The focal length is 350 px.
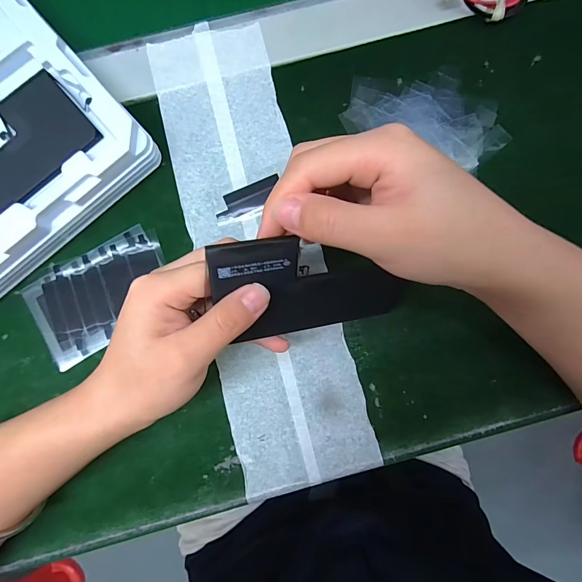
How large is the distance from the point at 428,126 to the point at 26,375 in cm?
33.6

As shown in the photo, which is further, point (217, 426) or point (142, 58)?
point (142, 58)

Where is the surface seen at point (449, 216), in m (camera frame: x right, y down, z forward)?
(0.061, -0.029, 0.134)

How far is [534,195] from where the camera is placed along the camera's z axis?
0.25 meters

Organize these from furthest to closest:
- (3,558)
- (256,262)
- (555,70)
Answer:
(555,70), (3,558), (256,262)

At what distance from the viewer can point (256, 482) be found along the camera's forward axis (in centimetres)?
23.1

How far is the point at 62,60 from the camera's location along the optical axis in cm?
23.5

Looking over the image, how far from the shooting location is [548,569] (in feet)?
2.98

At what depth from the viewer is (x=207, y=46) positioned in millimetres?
267

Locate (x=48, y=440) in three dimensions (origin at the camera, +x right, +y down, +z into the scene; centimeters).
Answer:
(-12.1, 7.5, 17.4)

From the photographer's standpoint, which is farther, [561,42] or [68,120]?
[561,42]

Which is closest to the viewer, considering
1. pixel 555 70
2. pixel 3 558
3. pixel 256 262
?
pixel 256 262

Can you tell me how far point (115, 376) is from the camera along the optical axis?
16.9 centimetres

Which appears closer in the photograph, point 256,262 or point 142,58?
point 256,262

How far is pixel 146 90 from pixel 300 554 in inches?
14.21

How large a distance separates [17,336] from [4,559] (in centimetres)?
14.3

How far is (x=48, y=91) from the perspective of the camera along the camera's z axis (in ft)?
0.79

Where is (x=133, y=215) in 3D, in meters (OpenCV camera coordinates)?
(-0.115, -0.055, 0.254)

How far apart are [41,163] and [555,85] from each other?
0.37 meters

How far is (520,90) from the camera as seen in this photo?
26.3 cm

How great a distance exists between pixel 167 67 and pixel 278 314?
21.8cm

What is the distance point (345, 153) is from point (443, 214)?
0.150ft

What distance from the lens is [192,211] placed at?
0.26 metres
